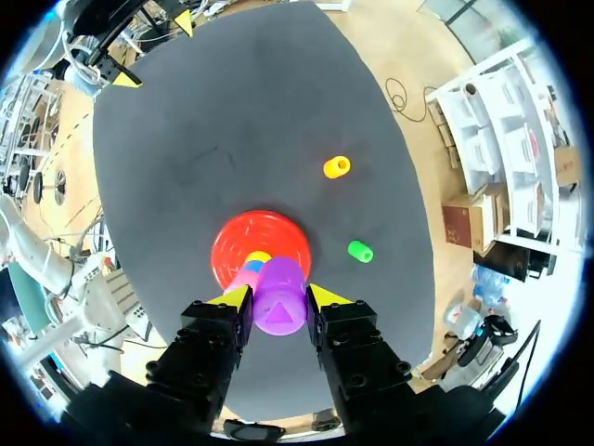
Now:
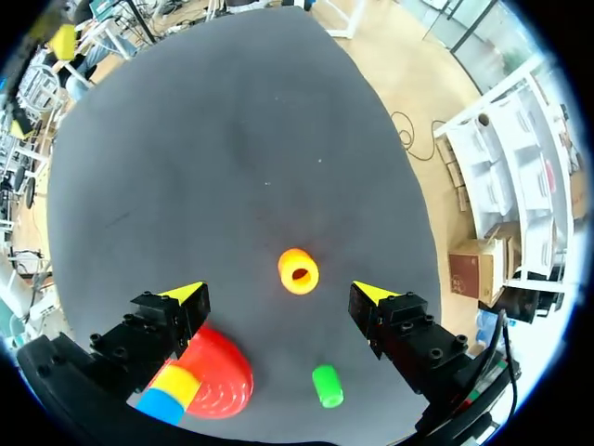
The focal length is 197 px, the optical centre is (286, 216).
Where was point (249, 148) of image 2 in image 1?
[301, 105]
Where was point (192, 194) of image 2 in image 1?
[268, 131]
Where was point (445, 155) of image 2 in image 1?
[436, 118]
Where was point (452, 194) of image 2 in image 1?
[443, 153]
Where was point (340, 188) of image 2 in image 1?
[353, 127]
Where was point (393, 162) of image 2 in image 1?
[382, 114]
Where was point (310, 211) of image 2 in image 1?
[339, 139]
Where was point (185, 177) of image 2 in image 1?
[261, 121]
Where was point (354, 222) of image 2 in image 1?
[362, 146]
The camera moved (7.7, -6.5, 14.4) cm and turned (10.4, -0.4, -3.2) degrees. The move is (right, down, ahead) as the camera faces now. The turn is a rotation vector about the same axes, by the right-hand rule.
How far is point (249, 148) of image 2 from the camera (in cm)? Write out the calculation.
Same point in image 1: (301, 105)
Lens distortion: too large to triangulate
Depth ≈ 19.3 cm
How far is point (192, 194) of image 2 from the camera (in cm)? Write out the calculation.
Same point in image 1: (268, 131)
Lens distortion: too large to triangulate
Depth ≈ 18.8 cm
